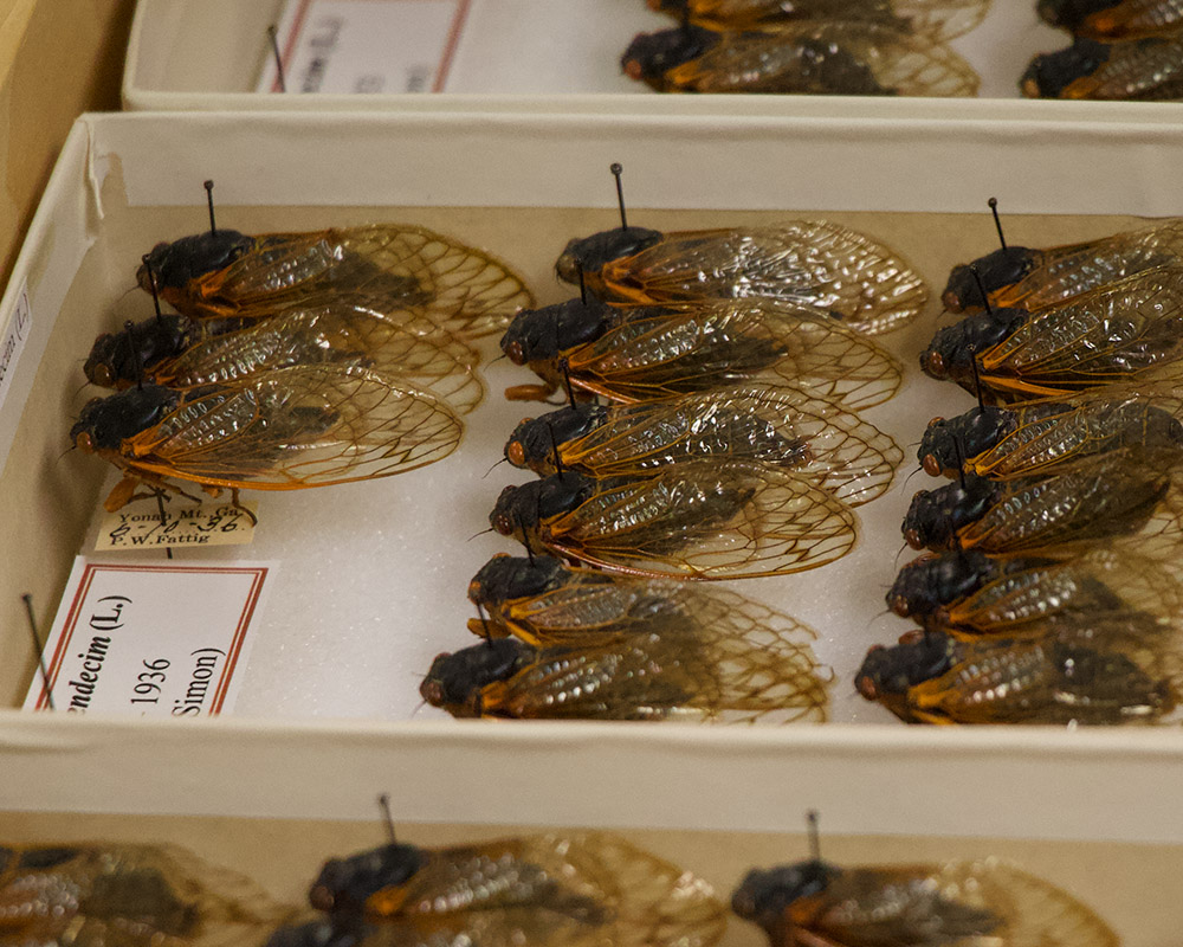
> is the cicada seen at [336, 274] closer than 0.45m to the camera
Yes.
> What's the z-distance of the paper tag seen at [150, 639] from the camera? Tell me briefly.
Close to 0.219m.
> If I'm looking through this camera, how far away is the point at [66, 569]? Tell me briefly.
Looks like 0.228m.
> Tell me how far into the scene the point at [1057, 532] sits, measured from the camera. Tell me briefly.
Estimated at 0.211m.
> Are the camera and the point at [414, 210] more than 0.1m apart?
Yes.
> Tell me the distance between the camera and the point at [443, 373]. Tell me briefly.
Roughly 0.238m.
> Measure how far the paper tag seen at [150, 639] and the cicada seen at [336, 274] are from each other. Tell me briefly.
Estimated: 0.044m.
